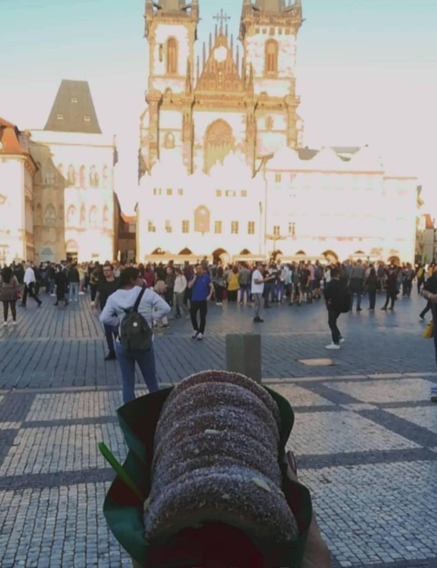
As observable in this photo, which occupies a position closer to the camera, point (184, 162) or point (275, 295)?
point (275, 295)

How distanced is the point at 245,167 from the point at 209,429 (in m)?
61.0

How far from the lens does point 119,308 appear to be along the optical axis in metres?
6.71

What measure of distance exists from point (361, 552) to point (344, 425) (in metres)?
2.80

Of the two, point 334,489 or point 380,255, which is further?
point 380,255

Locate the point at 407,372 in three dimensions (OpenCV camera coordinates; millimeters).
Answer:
(2901, 1360, 9688)

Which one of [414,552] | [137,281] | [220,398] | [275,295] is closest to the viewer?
[220,398]

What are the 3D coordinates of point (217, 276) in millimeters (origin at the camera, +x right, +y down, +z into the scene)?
(-38, -363, 31469)

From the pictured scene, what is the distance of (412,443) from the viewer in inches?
223

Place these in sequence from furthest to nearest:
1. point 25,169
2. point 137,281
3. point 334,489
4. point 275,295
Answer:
1. point 25,169
2. point 275,295
3. point 137,281
4. point 334,489

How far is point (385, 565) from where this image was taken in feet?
11.0

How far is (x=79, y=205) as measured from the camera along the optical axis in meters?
62.7

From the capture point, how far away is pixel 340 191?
62406mm

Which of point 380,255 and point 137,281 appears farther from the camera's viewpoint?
point 380,255

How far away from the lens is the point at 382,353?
38.2ft

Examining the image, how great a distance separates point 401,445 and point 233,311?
55.5 feet

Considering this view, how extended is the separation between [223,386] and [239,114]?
73.4 meters

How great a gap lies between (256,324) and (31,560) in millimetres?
14234

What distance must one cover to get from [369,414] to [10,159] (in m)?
52.8

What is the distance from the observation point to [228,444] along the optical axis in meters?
2.16

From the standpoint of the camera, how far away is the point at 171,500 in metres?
1.98

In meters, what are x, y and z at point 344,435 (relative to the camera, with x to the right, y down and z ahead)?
(1.18, 1.41, 5.89)

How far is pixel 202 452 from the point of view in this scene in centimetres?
215
